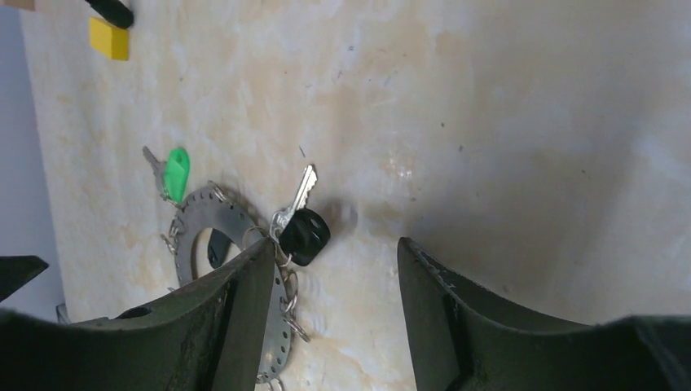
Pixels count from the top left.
(1) Please report the distance between the lens and the surface at 87,278. Give it in centimeters. Number only.
Solution: 49.3
(2) Where along the depth axis is the surface at 60,333, counting from the camera (centimeters)? Number only.
Solution: 3.9
(3) what is distance of the surface at 380,273 to the camera
Give it in centimeters. Number only.
Solution: 16.2
(4) Does the surface at 8,182 lie farther from the camera than the surface at 160,354?
Solution: yes
(5) what's the gap in depth from the surface at 588,104 to the surface at 341,196
Give it in centimeters. Number only.
Solution: 6.7
